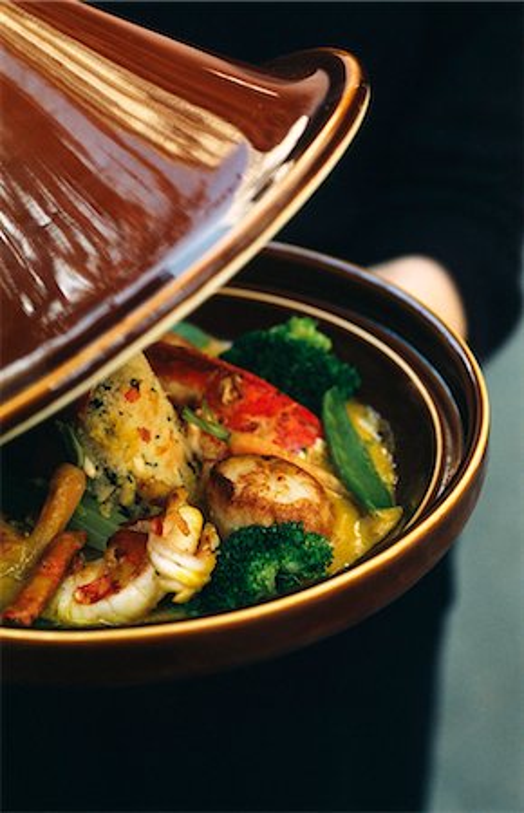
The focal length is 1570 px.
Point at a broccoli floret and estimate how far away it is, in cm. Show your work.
Pixel: (295, 360)
Endpoints: (235, 340), (358, 385)
Size in the image = sqrt((358 - 235)^2 + (385 - 340)^2) = 131 px
Physical size ≈ 5.2 cm
Distance from the camera = focal length * physical size / size in the image = 1570 * 5.2 / 131 = 62.3 cm
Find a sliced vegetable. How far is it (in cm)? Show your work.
Pixel: (351, 454)
Endpoints: (326, 392), (376, 510)
Size in the image = sqrt((376 - 326)^2 + (510 - 392)^2) = 128 px
Physical size ≈ 4.8 cm
Distance from the camera = focal length * physical size / size in the image = 1570 * 4.8 / 128 = 58.9 cm
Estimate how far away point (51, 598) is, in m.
0.529
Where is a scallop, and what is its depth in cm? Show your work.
Pixel: (266, 495)
Endpoints: (206, 488), (329, 504)
Size in the image = sqrt((329 - 206)^2 + (504 - 488)^2) = 124 px
Physical size ≈ 4.3 cm
Distance from the camera = focal length * physical size / size in the image = 1570 * 4.3 / 124 = 54.4 cm
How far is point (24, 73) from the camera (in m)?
0.484
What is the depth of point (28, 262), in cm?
46.3
